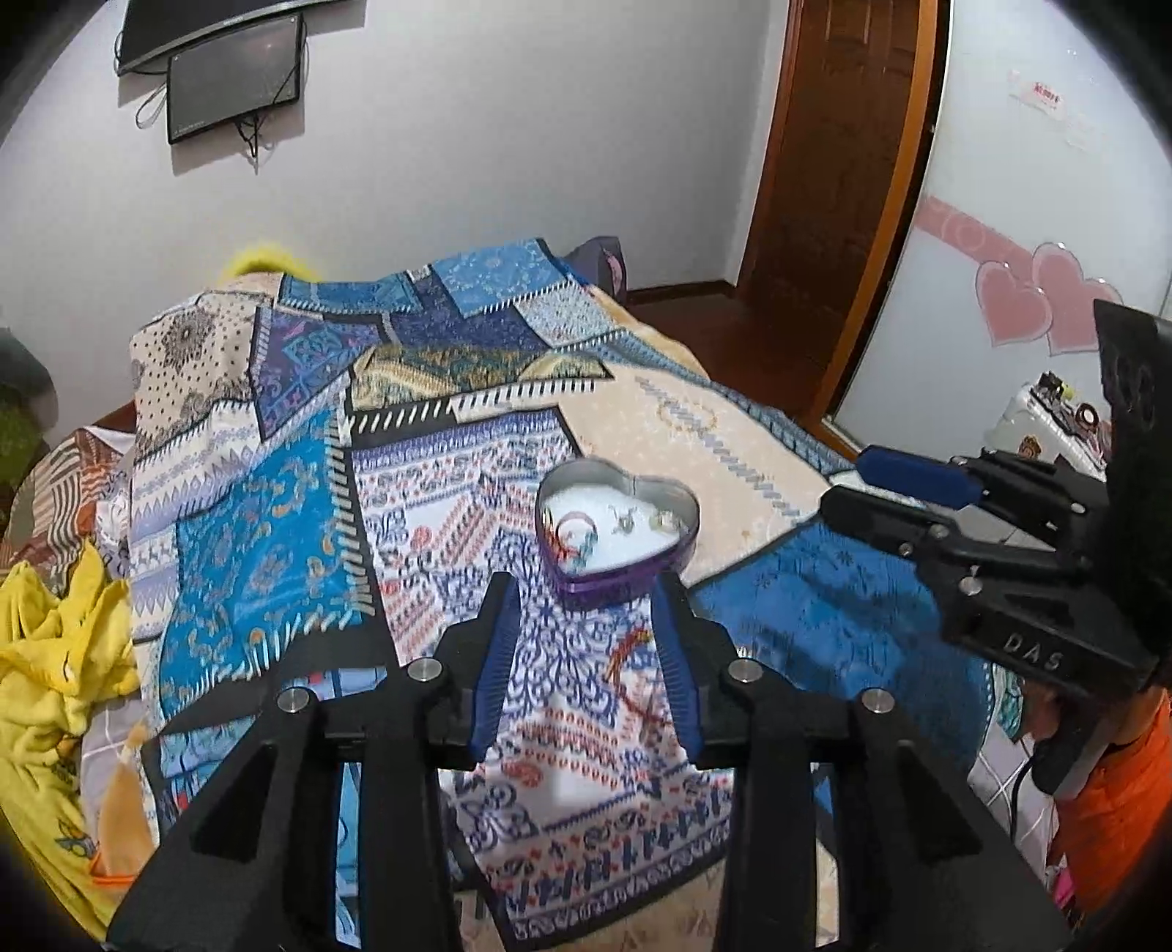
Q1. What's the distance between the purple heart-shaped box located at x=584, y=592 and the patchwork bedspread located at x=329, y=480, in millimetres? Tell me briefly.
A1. It's about 188 mm.

